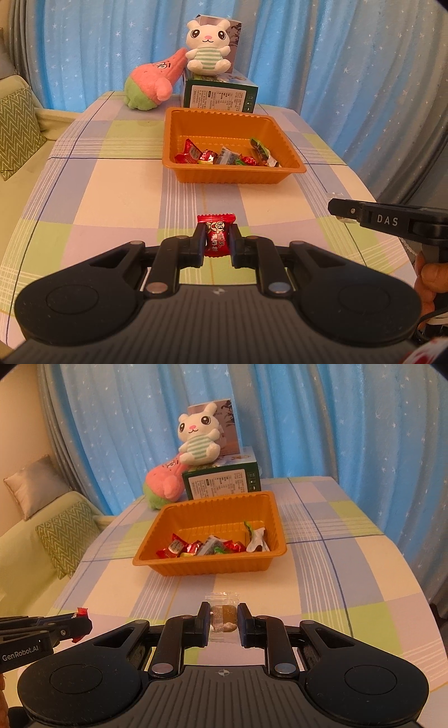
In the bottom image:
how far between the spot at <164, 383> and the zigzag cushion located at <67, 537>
1009 mm.

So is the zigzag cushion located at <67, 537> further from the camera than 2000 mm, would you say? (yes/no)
No.

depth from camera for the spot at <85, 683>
42 mm.

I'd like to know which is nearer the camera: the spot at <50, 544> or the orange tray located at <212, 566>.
The orange tray located at <212, 566>.

